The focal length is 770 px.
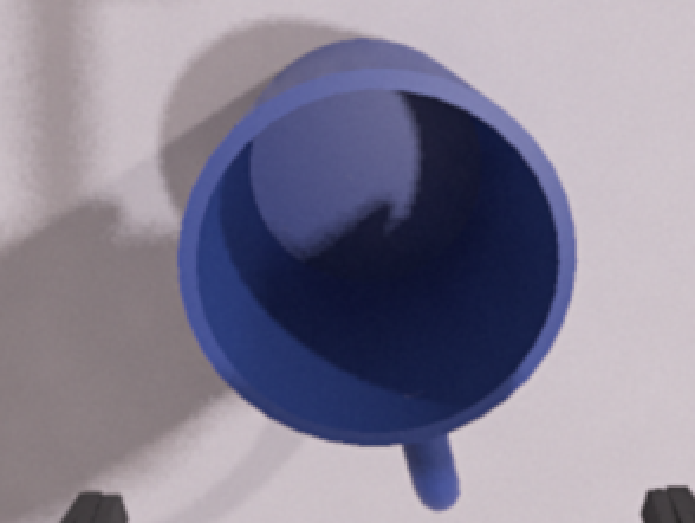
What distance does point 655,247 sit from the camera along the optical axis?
0.22 meters

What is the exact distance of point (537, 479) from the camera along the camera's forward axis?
241 millimetres

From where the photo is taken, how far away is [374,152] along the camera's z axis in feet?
0.67

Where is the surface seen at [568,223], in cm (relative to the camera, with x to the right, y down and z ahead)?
(3.7, -0.6, 12.6)

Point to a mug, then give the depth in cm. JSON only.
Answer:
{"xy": [377, 254], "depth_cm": 21.2}

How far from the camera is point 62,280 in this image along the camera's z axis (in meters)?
0.22

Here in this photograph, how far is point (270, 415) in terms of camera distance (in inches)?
5.42

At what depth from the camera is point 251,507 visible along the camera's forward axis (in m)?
0.24

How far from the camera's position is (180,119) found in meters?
0.20

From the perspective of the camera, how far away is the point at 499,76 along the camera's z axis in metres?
0.20
